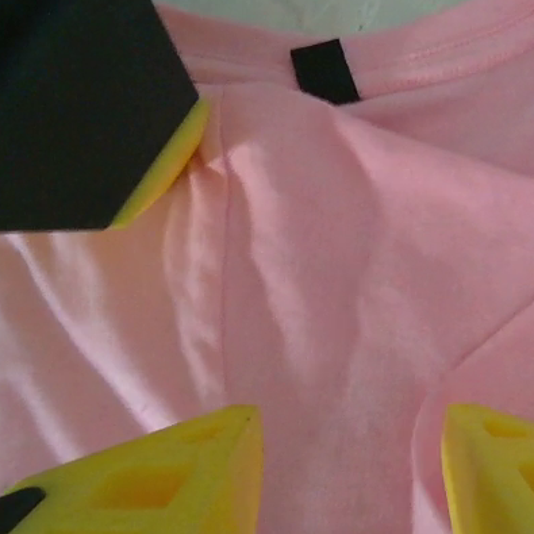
**Question:** Left/right offset of the pink shirt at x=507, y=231 with respect to the end effector (centimetres)?
**Answer:** right: 4.6 centimeters

**Question:** The pink shirt: how far in front of the fingers, along the direction the hand points (centimetres)?
**Answer:** 7.0 centimeters

**Question:** What is the vertical displacement of the pink shirt from the gripper axis in the gripper's frame (centimetres)?
**Answer:** up: 0.5 centimeters

